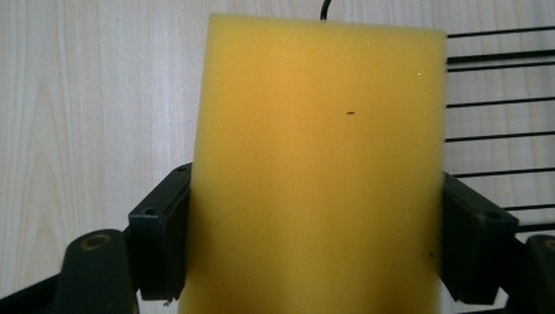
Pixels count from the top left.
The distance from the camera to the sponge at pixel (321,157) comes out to 74 millimetres.
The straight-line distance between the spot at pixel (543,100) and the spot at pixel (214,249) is 213 millimetres.
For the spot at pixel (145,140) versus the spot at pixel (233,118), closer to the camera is the spot at pixel (233,118).
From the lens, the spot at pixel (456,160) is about 169 millimetres away.
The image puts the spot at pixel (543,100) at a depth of 172 millimetres.
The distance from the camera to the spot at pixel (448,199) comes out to 76 millimetres.
